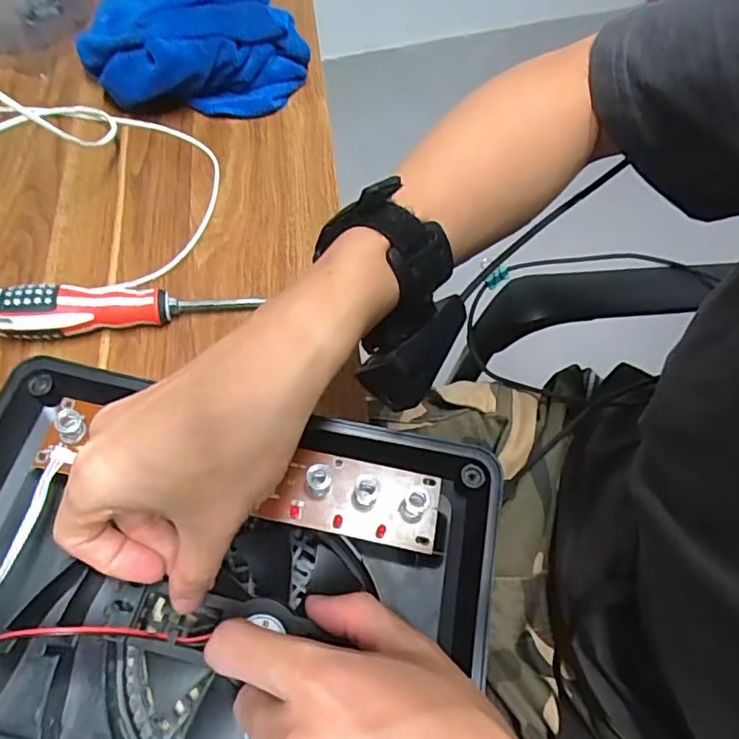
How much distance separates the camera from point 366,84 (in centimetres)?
143.5

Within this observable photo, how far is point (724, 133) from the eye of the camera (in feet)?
0.90

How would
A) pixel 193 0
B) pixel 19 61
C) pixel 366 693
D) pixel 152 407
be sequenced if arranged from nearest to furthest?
pixel 366 693 → pixel 152 407 → pixel 193 0 → pixel 19 61

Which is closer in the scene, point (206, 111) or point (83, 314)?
point (83, 314)

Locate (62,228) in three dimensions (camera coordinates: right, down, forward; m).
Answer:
(-0.241, -0.111, 0.430)

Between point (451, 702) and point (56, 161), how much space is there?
0.49m

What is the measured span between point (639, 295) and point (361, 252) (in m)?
0.40

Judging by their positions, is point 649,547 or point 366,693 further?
point 649,547

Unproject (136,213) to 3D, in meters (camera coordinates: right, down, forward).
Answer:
(-0.187, -0.125, 0.441)

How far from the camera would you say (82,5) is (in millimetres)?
575

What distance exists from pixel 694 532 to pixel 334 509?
0.682ft

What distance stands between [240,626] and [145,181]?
14.76 inches

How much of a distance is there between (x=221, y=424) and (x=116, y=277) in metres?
0.25

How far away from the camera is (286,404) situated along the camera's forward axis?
22.0 centimetres

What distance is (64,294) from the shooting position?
1.186 ft

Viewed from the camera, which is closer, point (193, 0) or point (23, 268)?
point (23, 268)

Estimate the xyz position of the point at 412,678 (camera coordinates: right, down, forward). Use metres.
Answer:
(0.015, 0.112, 0.211)

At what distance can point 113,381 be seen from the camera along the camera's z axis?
0.31 m

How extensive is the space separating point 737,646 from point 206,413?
288mm

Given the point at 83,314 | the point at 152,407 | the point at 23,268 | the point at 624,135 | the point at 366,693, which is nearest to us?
the point at 366,693

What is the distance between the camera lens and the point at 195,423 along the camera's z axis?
0.21m

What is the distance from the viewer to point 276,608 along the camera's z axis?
270 millimetres

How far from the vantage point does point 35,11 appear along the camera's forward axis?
0.56 metres
